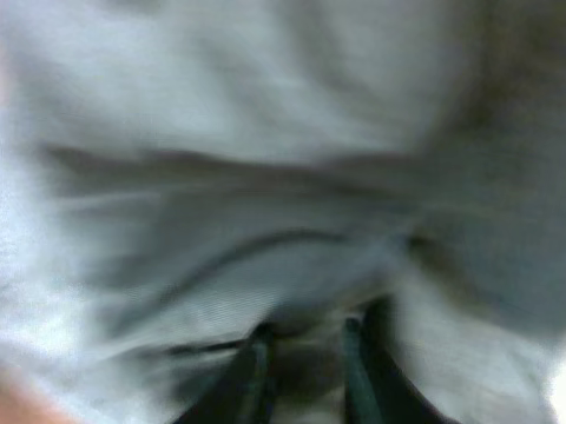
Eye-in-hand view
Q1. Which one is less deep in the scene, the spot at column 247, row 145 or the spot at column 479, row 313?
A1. the spot at column 479, row 313

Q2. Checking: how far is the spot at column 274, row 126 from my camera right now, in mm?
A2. 116 mm

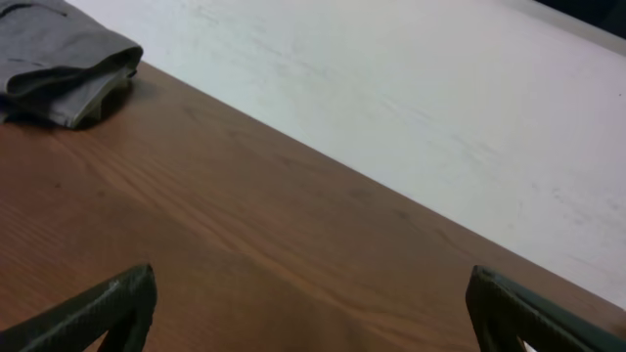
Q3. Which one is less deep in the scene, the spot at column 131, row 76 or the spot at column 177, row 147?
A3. the spot at column 177, row 147

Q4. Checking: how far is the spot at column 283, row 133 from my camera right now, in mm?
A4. 648 mm

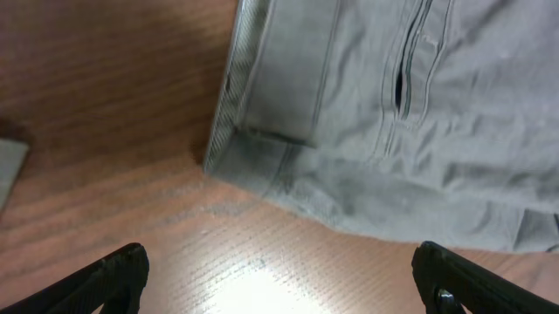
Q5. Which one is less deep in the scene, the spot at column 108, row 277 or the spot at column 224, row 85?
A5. the spot at column 108, row 277

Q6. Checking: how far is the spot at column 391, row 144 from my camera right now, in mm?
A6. 216 mm

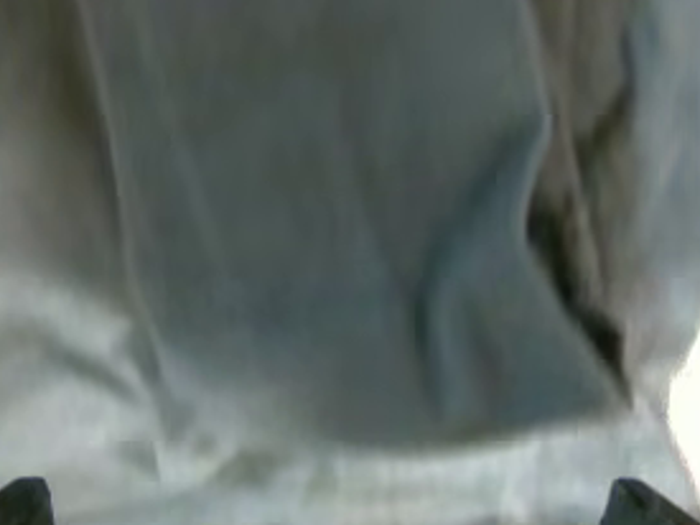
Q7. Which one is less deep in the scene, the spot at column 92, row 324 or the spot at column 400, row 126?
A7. the spot at column 400, row 126

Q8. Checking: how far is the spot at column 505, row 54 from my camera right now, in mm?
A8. 106 mm

